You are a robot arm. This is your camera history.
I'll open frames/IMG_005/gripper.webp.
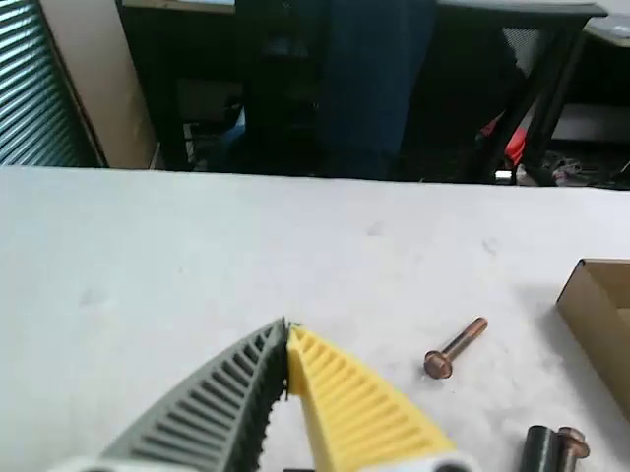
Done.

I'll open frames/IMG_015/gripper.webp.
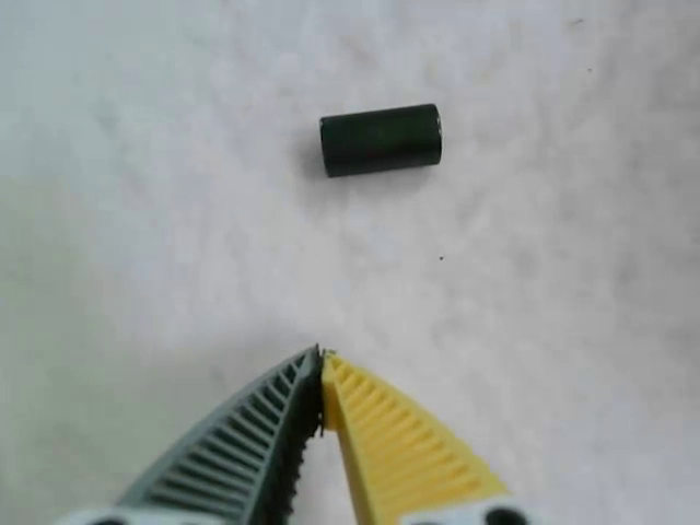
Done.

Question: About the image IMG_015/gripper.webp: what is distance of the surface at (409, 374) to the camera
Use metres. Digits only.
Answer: 0.140

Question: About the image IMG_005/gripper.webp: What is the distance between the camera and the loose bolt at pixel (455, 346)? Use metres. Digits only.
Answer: 0.310

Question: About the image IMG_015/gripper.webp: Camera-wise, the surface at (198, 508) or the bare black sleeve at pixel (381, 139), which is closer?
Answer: surface at (198, 508)

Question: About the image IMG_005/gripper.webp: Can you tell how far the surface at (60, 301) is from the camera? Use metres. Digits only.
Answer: 0.333

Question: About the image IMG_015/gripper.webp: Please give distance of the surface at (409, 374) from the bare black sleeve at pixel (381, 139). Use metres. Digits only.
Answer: 0.067

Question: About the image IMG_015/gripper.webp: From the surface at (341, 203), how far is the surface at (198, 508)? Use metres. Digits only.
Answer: 0.095

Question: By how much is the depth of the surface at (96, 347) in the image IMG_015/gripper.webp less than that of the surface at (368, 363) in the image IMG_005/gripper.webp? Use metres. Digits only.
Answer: 0.158

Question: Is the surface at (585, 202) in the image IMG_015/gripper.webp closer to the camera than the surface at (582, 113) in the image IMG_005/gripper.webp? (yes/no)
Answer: Yes.

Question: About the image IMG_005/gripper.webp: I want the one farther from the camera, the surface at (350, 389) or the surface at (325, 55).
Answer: surface at (325, 55)

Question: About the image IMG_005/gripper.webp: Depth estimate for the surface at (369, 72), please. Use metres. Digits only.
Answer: 0.500

